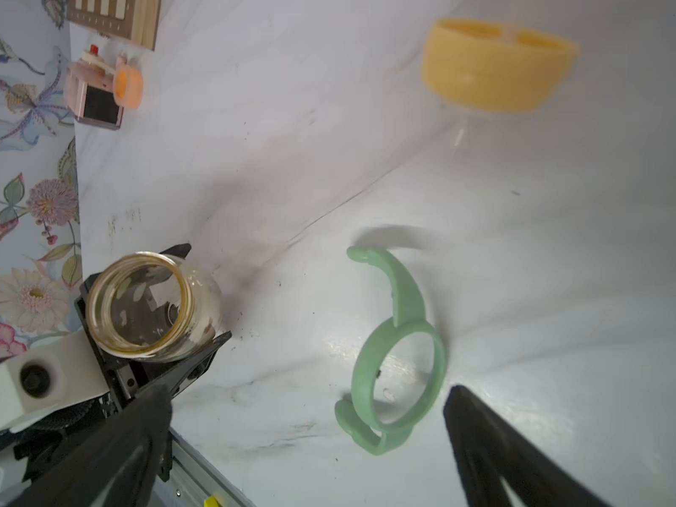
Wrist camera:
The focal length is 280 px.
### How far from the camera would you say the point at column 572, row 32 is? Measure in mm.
about 148 mm

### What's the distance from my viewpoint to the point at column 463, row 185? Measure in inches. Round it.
about 7 in

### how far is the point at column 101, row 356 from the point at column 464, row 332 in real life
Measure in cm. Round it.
about 25 cm

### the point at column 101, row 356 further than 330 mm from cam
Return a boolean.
false

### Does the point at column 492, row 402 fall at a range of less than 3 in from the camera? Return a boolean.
false

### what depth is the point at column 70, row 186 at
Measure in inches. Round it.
about 22 in

